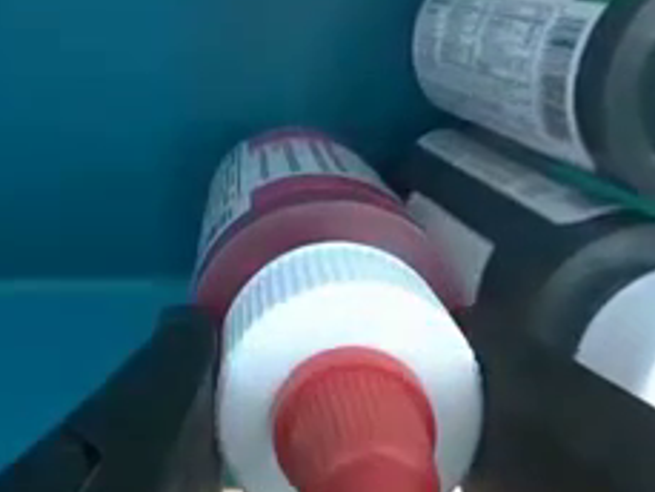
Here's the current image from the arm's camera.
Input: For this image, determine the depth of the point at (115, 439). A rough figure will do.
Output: 3 inches
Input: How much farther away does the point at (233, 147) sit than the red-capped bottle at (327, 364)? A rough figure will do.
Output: 4 inches
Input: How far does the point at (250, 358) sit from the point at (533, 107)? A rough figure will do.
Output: 3 inches
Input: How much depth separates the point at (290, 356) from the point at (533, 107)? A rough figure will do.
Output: 2 inches
